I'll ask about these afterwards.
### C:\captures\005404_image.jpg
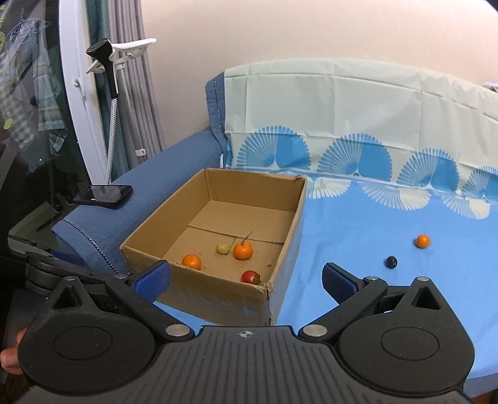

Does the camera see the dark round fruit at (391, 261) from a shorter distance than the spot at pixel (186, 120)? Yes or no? Yes.
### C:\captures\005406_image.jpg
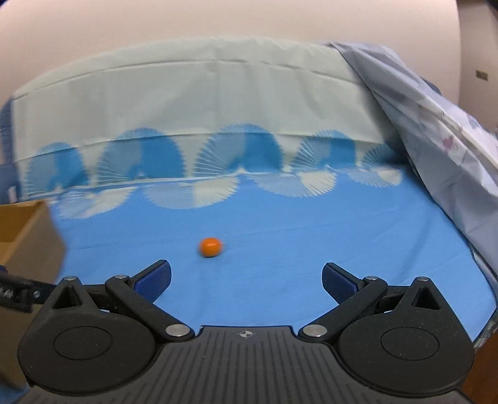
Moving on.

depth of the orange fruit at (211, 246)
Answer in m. 0.397 m.
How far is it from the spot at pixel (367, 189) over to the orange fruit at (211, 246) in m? 0.489 m.
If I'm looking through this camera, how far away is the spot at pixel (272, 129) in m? 0.659 m.
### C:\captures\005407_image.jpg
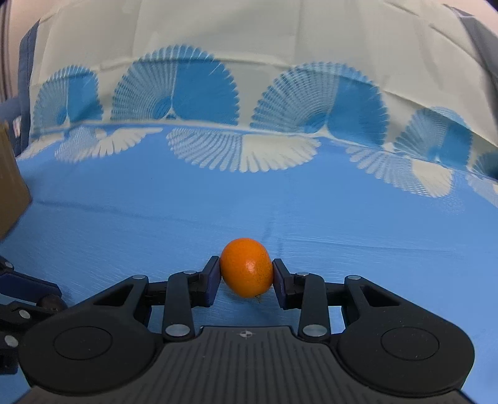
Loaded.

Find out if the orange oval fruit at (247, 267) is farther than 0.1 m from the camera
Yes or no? Yes.
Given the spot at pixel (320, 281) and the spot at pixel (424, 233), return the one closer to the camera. The spot at pixel (320, 281).
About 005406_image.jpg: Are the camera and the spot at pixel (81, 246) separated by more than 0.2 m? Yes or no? Yes.
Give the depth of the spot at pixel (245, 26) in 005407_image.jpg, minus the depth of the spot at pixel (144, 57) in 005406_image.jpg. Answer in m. -0.179 m.
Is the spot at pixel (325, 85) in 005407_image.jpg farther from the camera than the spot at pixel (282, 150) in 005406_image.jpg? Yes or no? No.
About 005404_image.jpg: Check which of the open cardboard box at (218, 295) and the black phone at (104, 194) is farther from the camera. The black phone.
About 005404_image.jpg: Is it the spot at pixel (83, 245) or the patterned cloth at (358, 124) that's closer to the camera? The spot at pixel (83, 245).
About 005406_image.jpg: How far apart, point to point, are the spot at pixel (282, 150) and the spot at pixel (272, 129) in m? 0.070 m.
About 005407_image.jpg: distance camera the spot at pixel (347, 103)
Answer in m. 0.370 m.
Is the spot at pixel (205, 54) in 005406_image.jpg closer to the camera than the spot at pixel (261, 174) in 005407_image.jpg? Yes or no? No.
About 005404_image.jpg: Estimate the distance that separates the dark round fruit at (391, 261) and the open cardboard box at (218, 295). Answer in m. 0.366 m.
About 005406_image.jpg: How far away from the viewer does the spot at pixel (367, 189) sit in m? 0.622 m.
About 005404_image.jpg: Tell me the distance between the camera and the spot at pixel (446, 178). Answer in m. 0.604 m.
